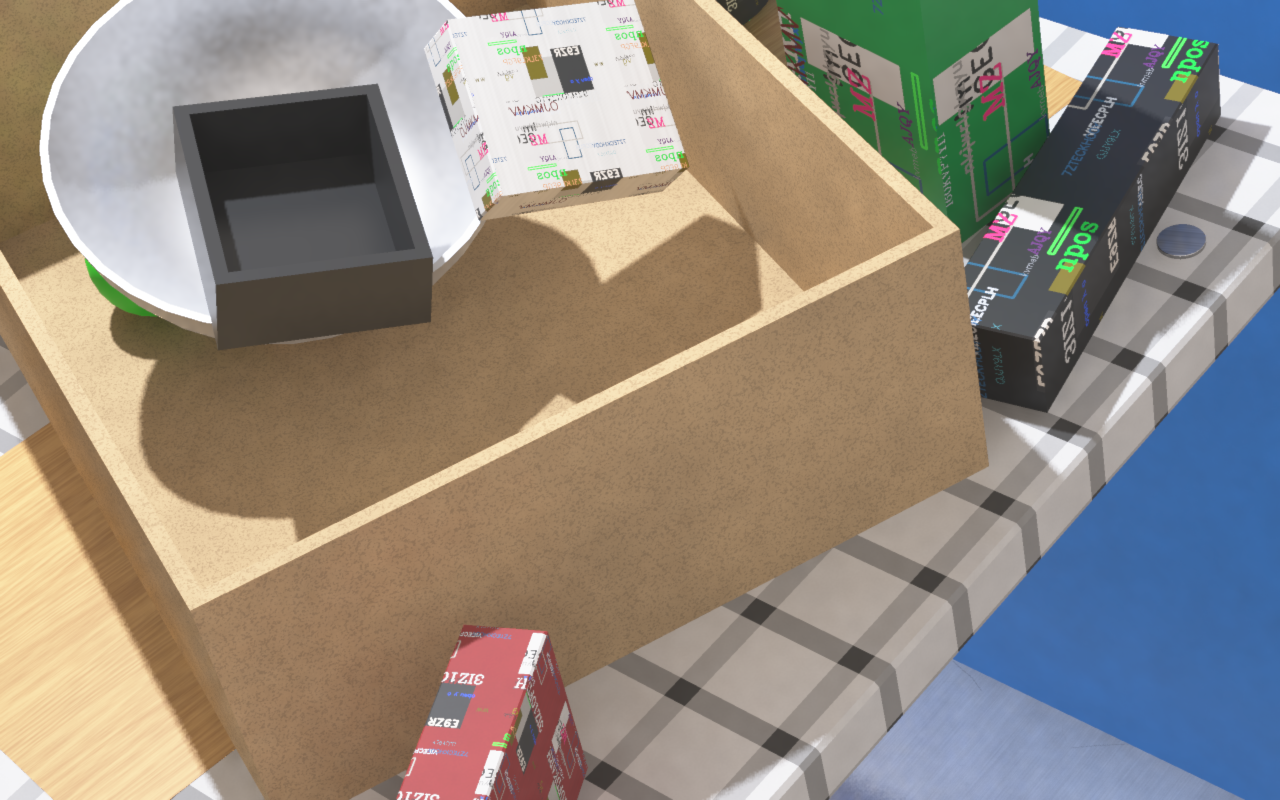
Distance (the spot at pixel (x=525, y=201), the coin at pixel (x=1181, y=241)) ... 27 cm
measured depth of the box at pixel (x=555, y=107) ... 112 cm
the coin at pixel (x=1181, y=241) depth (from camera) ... 114 cm
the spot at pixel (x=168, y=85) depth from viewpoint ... 120 cm
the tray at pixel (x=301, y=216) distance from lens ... 112 cm
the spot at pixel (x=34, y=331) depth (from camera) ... 104 cm
